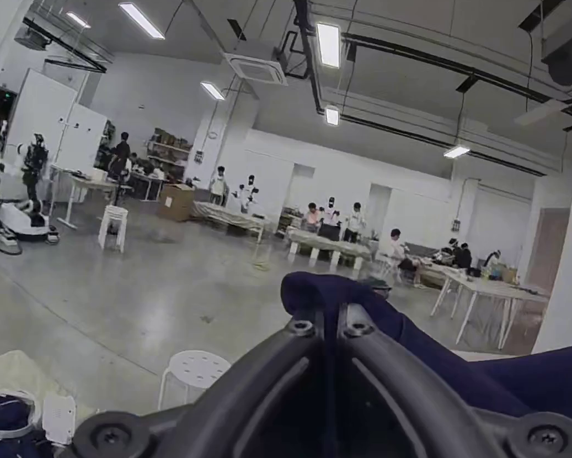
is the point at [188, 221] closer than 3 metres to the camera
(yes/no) No.
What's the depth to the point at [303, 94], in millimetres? 7954 millimetres.
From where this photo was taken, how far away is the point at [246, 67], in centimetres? 510.5 centimetres.
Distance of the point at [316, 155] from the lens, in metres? 7.765 metres.
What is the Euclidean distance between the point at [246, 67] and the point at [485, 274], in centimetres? 554.3 centimetres.
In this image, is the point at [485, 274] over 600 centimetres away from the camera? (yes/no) No.
